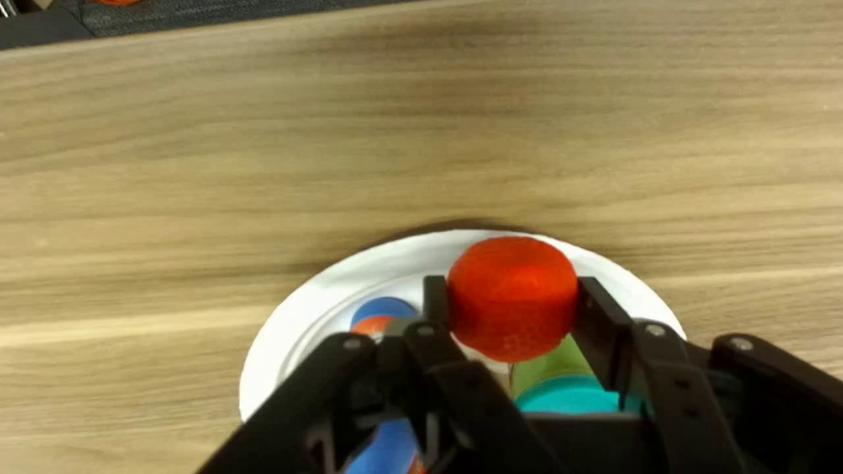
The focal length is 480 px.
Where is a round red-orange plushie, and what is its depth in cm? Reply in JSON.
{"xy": [510, 275], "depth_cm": 14.9}
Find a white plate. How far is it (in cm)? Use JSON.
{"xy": [382, 272], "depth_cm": 20.5}
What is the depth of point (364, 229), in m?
0.21
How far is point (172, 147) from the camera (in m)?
0.19
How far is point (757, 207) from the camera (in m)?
0.20
